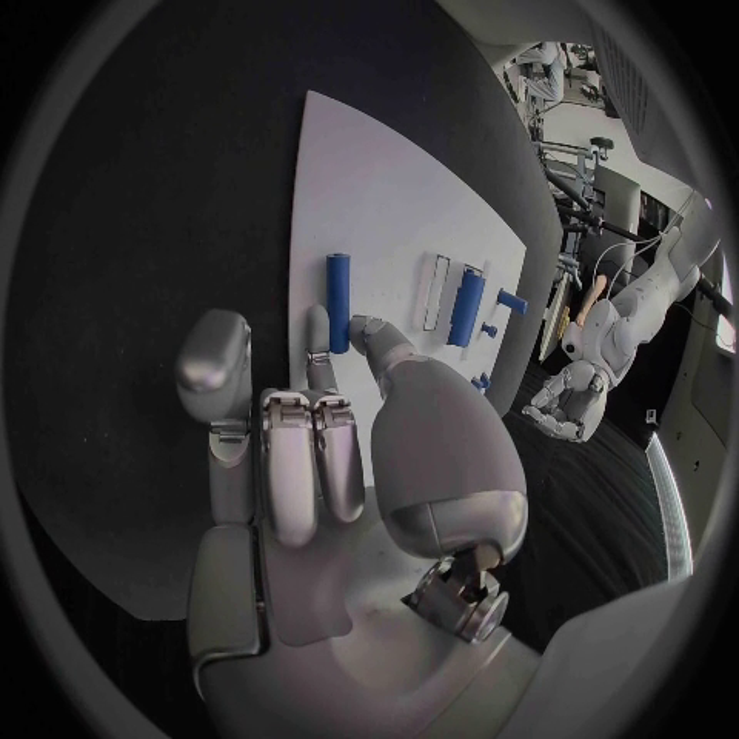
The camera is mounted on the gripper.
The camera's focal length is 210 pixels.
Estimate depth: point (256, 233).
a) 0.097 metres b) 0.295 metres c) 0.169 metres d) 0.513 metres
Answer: a
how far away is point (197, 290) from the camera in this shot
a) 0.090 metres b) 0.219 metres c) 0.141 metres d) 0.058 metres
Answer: a
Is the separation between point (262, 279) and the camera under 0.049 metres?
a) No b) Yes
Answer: a
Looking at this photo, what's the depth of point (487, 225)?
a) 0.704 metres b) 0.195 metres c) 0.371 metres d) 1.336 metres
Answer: b
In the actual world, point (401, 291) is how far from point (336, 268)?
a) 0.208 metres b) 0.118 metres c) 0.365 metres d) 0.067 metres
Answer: d
